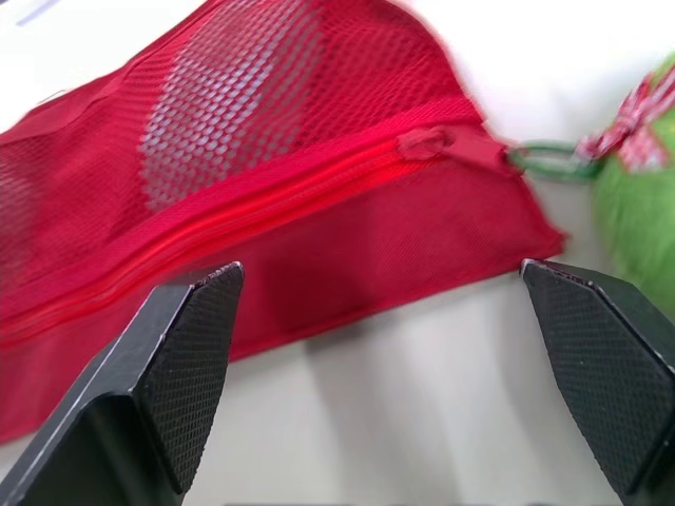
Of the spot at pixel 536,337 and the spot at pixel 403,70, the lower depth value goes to the spot at pixel 536,337.
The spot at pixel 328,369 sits 4.3 inches from the camera.
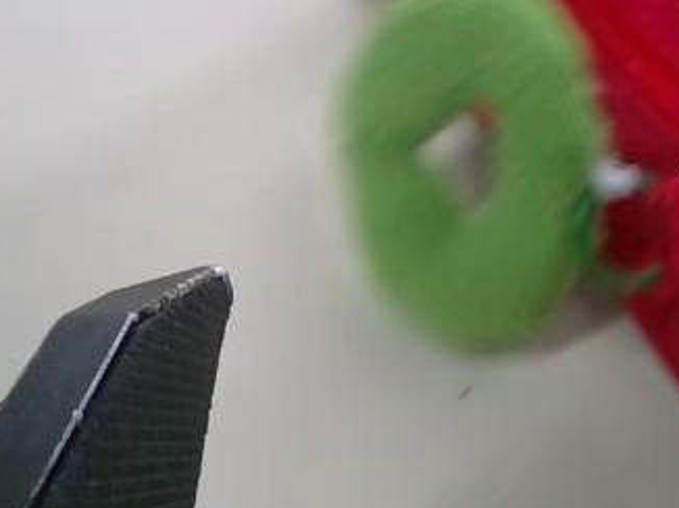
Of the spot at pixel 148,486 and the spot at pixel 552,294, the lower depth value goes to the spot at pixel 148,486.
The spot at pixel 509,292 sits 6.1 inches from the camera.
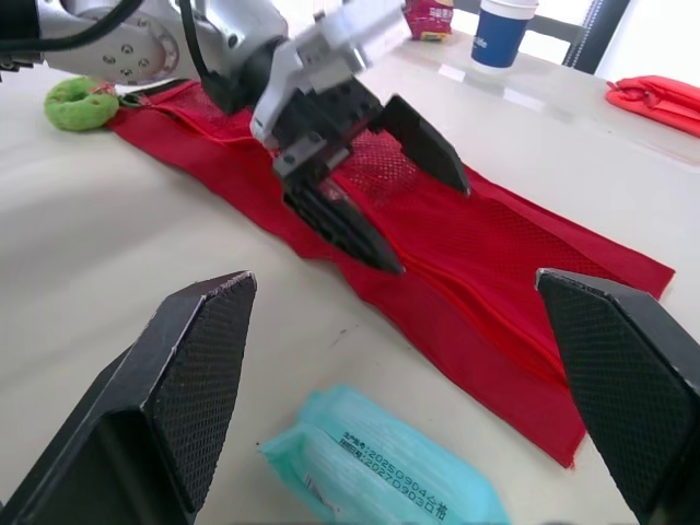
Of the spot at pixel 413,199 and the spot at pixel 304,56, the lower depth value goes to the spot at pixel 304,56.
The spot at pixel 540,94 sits 21.5 inches from the camera.
